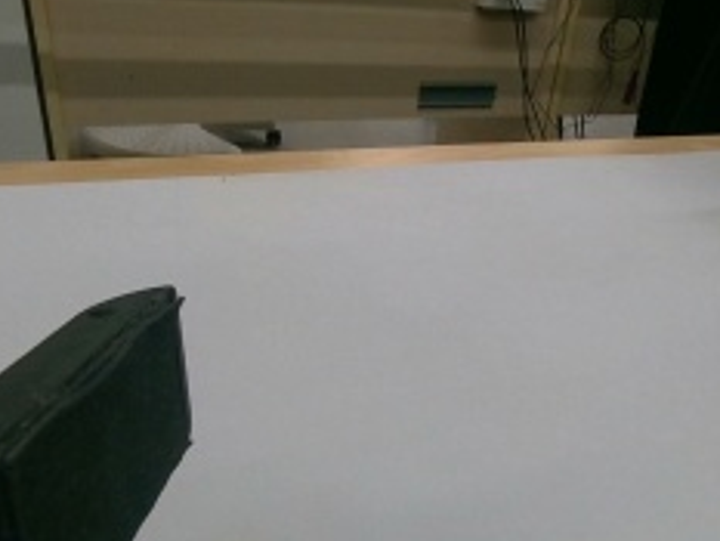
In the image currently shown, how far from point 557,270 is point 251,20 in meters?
1.225

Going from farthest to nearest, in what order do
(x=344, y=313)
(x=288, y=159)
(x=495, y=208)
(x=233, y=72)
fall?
(x=233, y=72)
(x=288, y=159)
(x=495, y=208)
(x=344, y=313)

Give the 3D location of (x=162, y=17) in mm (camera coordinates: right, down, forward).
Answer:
(-388, -503, 1367)

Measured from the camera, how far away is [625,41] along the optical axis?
171.9 cm

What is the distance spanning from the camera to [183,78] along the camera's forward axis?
4.737ft

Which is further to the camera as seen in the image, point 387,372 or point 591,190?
point 591,190

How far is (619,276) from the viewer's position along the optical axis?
362mm

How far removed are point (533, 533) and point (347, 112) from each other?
4.805 feet

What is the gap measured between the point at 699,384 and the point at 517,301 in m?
0.093

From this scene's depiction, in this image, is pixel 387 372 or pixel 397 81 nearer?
pixel 387 372

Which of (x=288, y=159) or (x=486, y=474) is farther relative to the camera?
(x=288, y=159)

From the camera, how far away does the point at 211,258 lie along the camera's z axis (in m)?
0.351

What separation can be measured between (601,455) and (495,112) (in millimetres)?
1574

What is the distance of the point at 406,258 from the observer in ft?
1.194

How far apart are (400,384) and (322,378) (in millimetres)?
31

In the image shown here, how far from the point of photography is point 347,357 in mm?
282

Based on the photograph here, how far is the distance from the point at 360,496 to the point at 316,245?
0.179 m

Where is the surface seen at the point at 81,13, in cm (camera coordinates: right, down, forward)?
(-52.4, -48.8, 132.3)

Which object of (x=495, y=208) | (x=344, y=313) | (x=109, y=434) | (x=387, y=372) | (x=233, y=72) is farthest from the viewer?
(x=233, y=72)

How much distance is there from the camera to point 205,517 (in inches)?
8.18

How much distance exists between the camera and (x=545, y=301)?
33.2cm

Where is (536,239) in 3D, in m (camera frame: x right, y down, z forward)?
(0.106, -0.019, 0.396)

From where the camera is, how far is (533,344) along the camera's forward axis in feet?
0.980
